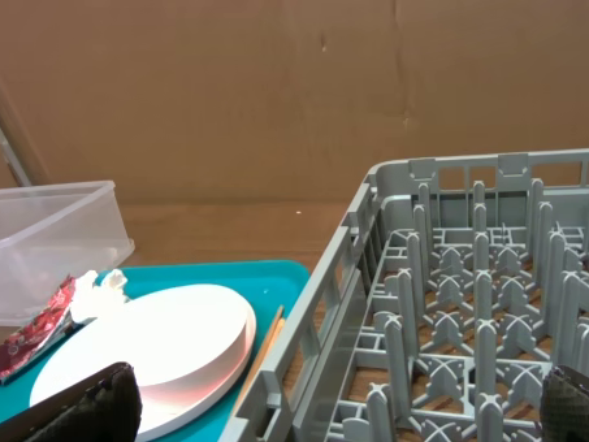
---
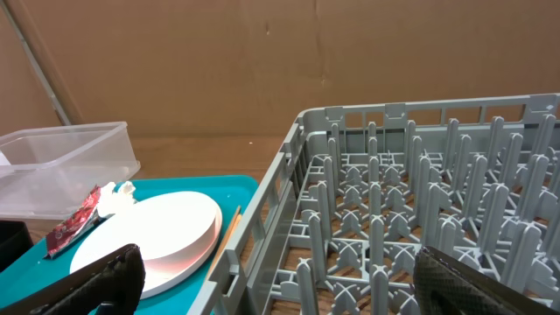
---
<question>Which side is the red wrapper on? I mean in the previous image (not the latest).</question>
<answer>left</answer>
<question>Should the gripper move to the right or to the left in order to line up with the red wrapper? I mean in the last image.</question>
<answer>left</answer>
